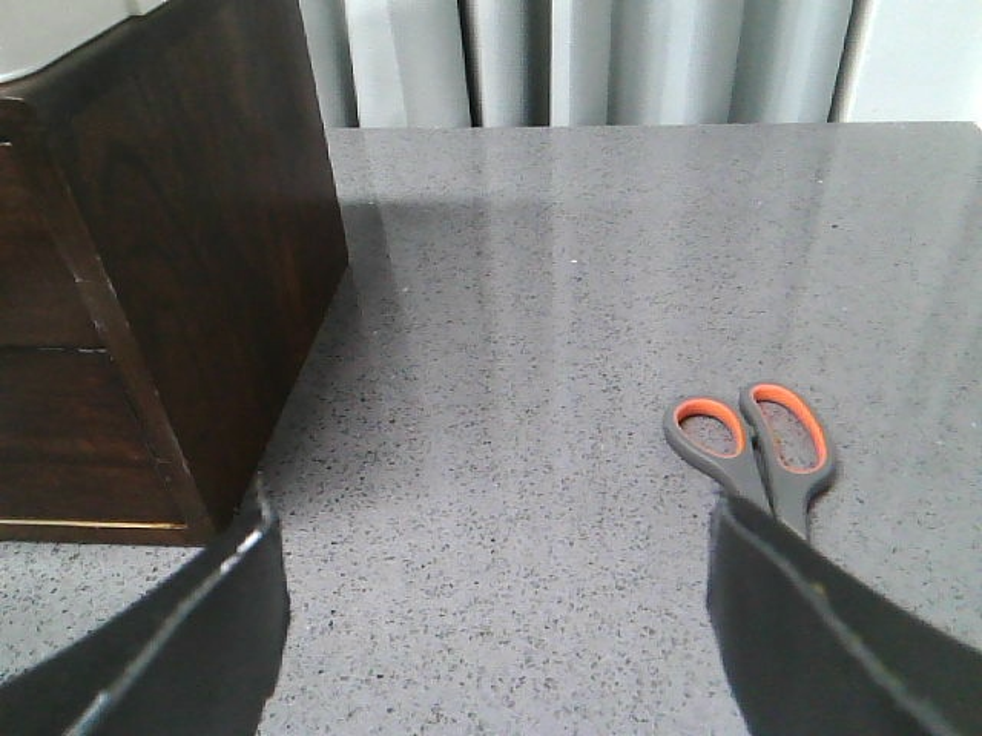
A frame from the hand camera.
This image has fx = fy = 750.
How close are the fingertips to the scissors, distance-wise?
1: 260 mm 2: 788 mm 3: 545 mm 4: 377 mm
1
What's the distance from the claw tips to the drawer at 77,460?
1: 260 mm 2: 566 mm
1
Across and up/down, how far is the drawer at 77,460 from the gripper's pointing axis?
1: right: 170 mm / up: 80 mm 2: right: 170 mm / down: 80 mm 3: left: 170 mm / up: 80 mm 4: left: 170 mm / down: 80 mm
4
